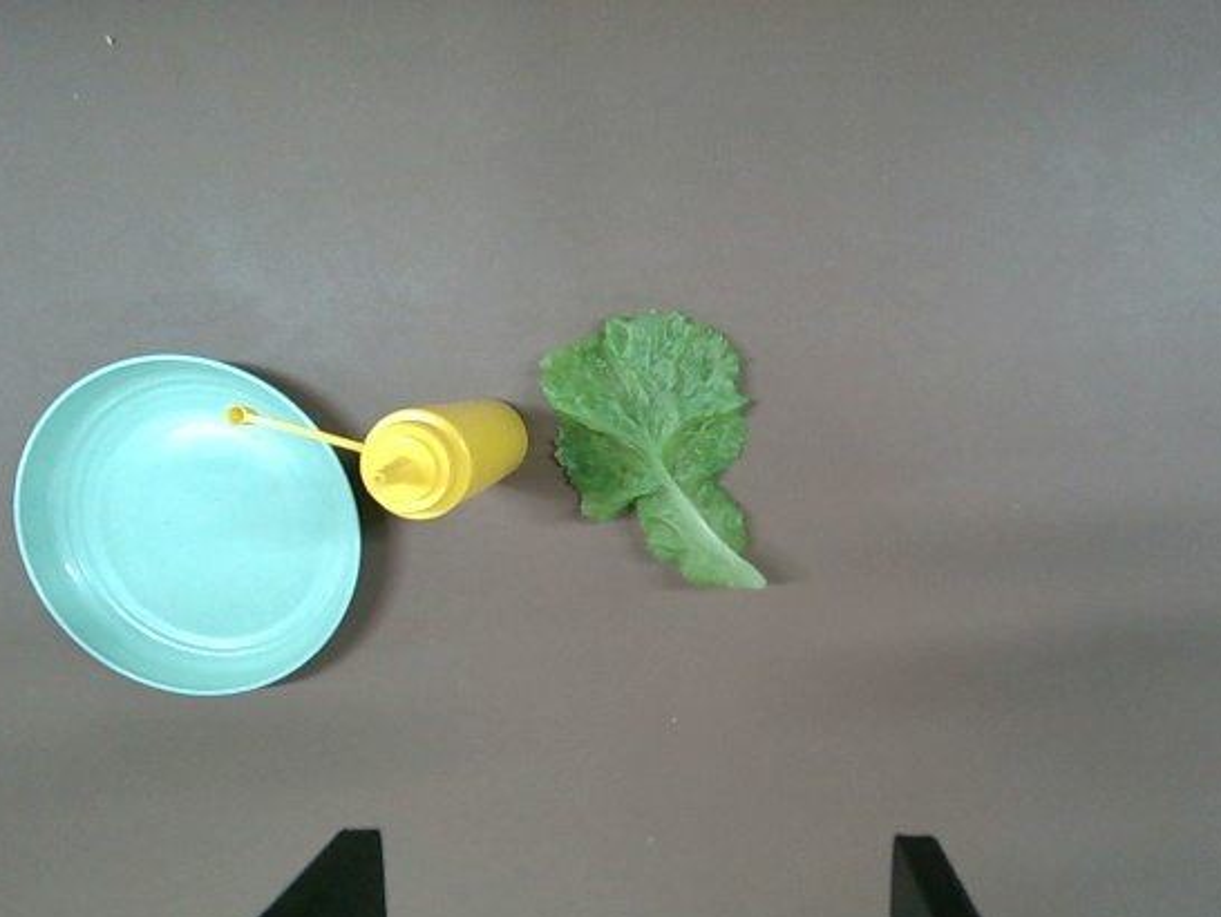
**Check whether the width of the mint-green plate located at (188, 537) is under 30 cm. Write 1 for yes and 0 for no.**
1

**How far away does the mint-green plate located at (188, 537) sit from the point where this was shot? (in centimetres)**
approx. 51.4 cm

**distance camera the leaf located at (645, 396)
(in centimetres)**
approx. 49.0 cm

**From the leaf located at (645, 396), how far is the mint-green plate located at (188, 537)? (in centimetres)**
approx. 28.7 cm

